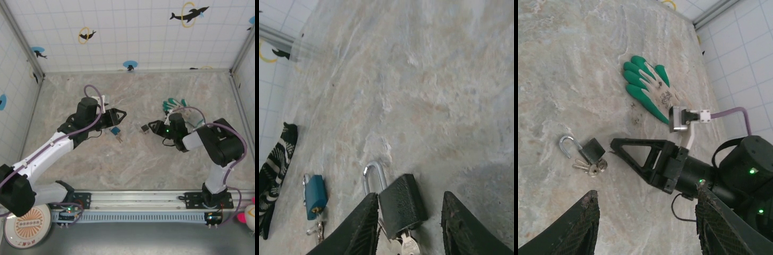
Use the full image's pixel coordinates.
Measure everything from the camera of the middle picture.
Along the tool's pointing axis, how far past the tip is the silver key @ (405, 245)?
0.6 cm.
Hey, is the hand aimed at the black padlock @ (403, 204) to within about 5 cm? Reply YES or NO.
YES.
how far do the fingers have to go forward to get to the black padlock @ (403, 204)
1.8 cm.
